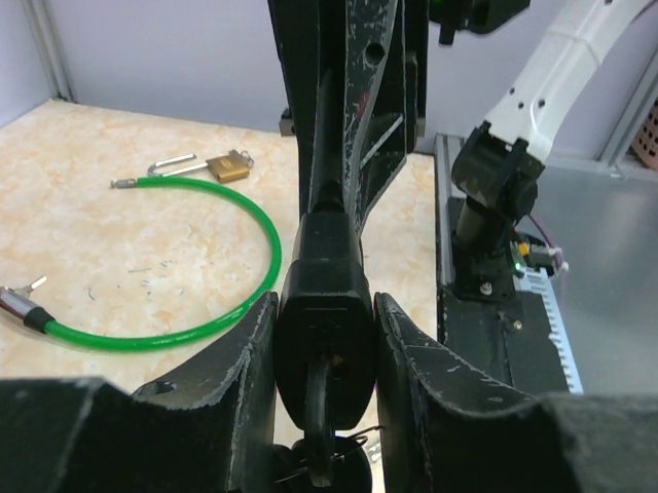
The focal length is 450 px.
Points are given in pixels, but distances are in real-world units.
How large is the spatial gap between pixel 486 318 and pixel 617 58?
19.41 inches

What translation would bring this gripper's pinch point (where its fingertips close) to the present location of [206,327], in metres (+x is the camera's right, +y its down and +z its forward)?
(-0.119, 0.059, 0.282)

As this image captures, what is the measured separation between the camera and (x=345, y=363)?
0.12 m

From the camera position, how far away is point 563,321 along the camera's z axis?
47.7cm

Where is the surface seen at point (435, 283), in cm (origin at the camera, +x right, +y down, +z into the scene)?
(12.3, 4.3, 51.5)

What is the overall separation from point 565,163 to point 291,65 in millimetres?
708

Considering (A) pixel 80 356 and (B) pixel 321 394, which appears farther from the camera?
(A) pixel 80 356

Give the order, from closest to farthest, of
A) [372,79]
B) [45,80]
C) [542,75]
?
[372,79] < [542,75] < [45,80]

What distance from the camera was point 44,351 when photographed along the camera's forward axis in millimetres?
405

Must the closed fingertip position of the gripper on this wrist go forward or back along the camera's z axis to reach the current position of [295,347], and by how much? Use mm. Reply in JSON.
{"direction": "back", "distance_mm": 33}

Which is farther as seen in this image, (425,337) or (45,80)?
(45,80)

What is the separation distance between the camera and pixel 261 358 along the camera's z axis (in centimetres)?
10.2

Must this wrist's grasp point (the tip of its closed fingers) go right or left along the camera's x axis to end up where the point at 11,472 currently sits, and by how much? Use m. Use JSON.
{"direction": "left", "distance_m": 0.021}

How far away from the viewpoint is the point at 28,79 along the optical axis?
790mm

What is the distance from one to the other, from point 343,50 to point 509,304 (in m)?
0.39

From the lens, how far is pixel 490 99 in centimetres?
73.8

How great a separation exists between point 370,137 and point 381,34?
0.149 ft

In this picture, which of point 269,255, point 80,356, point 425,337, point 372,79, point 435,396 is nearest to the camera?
point 435,396

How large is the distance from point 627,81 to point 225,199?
641mm

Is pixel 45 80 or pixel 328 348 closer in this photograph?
pixel 328 348

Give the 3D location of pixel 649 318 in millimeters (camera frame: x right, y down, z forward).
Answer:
(356, 81, 489)

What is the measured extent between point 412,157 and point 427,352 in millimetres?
678

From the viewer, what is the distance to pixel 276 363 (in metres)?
0.12

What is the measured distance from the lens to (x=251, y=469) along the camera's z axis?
0.09 meters

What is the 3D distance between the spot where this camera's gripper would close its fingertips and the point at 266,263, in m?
0.38

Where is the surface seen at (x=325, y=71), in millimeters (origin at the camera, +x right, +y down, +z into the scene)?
(-2, -72, 183)

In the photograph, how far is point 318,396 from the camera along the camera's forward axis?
10.7cm
